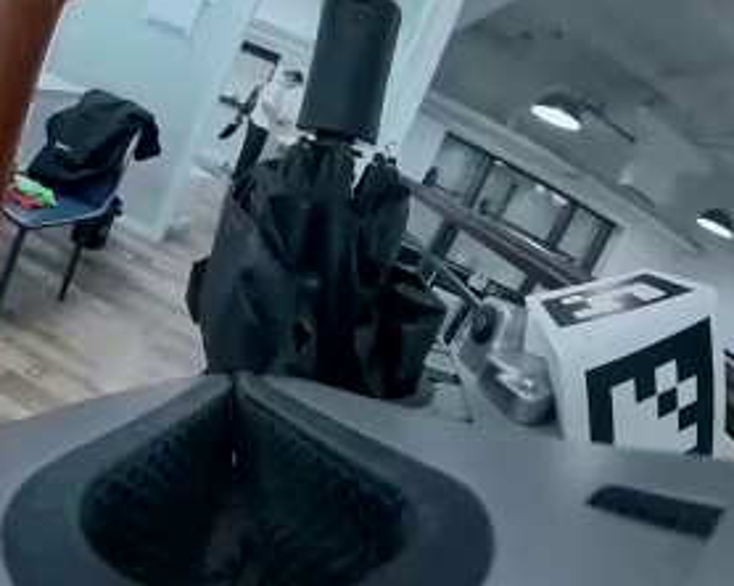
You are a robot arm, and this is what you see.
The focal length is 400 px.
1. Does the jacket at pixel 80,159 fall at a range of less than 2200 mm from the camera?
Yes.
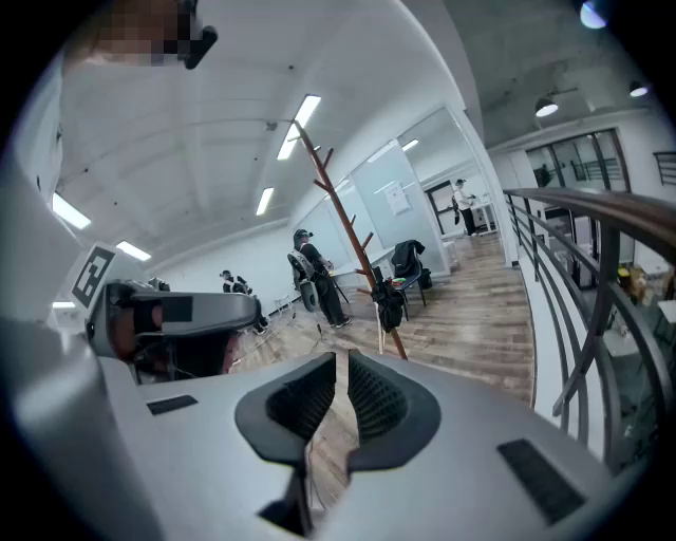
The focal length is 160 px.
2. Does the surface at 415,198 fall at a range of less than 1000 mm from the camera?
No.
